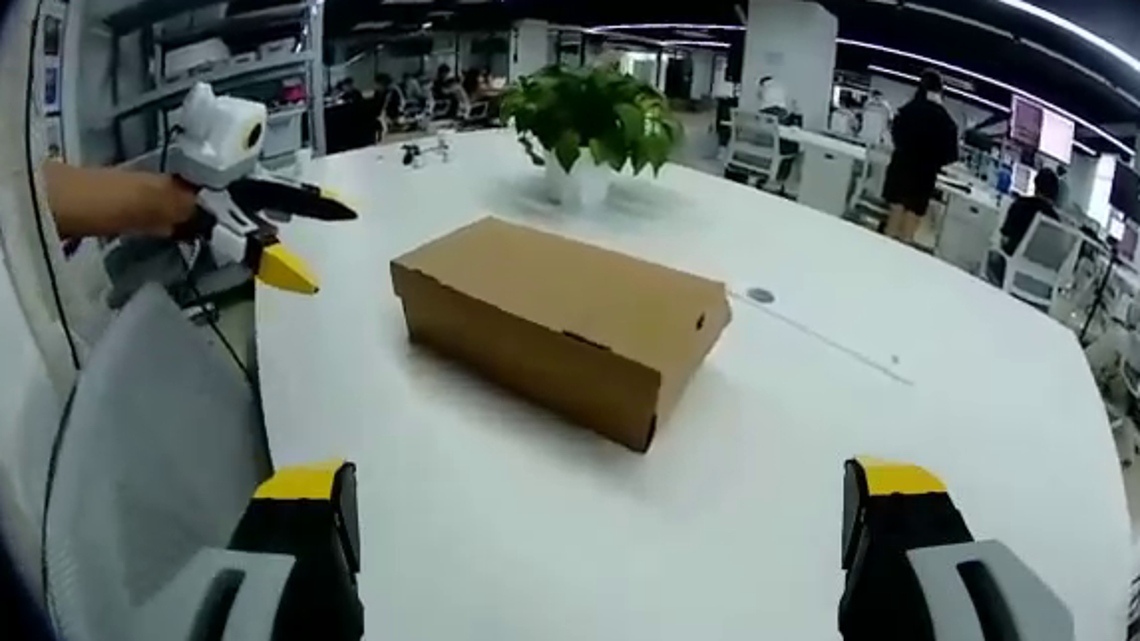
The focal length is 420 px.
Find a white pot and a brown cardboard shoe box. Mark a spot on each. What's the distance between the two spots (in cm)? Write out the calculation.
White pot: at (581, 190), depth ≈ 83.4 cm
Brown cardboard shoe box: at (585, 329), depth ≈ 31.0 cm
Difference across the image ≈ 22.4 cm
Depth difference = 83.4 - 31.0 = 52.4 cm
Distance = √(difference across the image² + depth difference²) = √(22.4² + 52.4²) = 57.0 cm
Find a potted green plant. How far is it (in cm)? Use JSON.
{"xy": [599, 122], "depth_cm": 74.2}
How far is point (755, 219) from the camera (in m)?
0.862
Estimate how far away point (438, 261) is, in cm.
39.5
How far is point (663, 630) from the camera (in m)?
0.185
